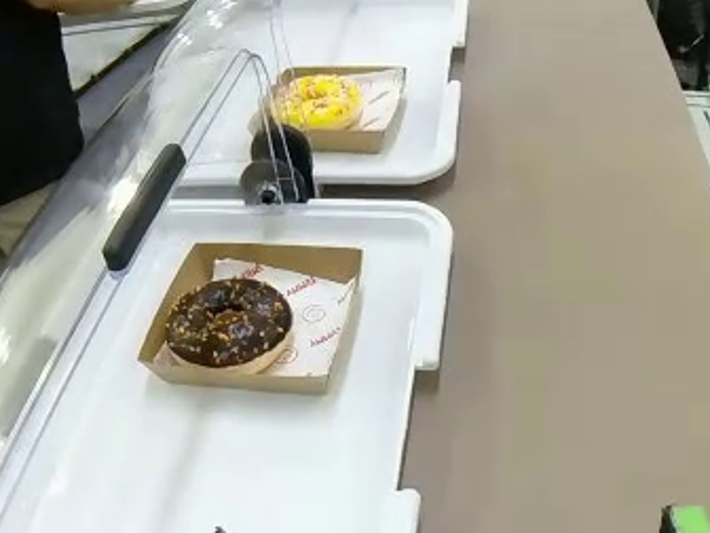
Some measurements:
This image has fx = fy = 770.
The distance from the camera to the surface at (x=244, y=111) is twenty-five inches.
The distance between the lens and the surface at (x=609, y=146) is twenty-nine inches.
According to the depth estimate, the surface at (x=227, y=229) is twenty-six inches from the camera.
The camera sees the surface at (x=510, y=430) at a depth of nineteen inches.
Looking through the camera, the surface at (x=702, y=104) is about forty-one inches away.
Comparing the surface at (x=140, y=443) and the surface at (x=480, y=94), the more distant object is the surface at (x=480, y=94).
